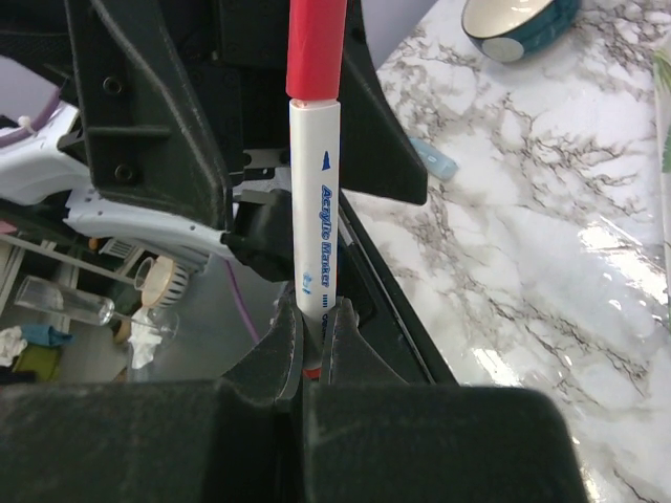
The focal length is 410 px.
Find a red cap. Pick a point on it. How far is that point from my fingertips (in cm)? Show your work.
Where the fingertips would meet: pixel (321, 308), depth ≈ 14.9 cm
Red cap: pixel (316, 20), depth ≈ 8.7 cm
Forward = object depth - fingertip depth = 8.7 - 14.9 = -6.2 cm
Right of the fingertips ≈ 0.1 cm
Down from the fingertips ≈ -6.9 cm
Distance = √(forward² + right² + down²) = √((-6.2)² + 0.1² + (-6.9)²) = 9.3 cm
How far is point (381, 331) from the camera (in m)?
0.439
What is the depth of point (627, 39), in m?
0.369
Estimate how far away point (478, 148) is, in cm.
44.0
